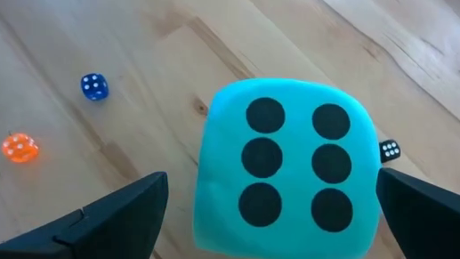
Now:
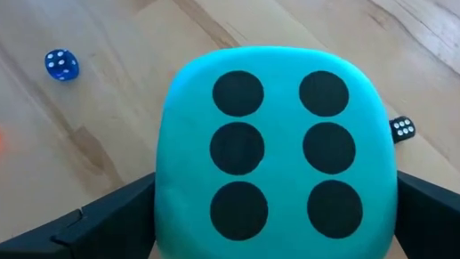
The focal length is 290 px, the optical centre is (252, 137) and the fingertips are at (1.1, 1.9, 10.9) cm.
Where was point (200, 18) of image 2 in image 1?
[217, 47]
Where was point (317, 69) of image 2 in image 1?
[327, 102]
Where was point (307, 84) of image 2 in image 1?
[318, 113]
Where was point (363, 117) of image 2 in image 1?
[359, 142]
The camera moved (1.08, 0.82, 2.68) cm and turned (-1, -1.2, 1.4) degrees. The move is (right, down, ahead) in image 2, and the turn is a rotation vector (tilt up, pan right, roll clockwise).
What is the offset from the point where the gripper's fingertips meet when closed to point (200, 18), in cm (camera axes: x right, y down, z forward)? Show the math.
In image 1: (217, 47)
Lens distortion: small
Corrected for the turn = (217, 47) rotated by (1, 1.2, -1.4) degrees = (221, 42)
Parallax in y = 42 − 18 = 24 px
Pixels from centre = 42 − 137 = -95 px
Depth = (focal length × move down − pixels from centre × move ahead) / parallax = (290 × 0.82 − (-95) × 2.68) / 24 = (237.8 − (-254.6)) / 24 = 492.4 / 24 = 20.5 cm
Right of the camera = (x − centre x) × depth / focal length = (200 − 252) × 20.5 / 290 = -3.7 cm
Down from the camera = (y − centre y) × depth / focal length = (18 − 137) × 20.5 / 290 = -8.4 cm
Offset = (right, down, depth) − fingertips = (-3.7, -8.4, 20.5) − (1.1, 1.9, 10.9) = (-4.8, -10.3, 9.6) cm
Would closing now pinch that exact spot? no
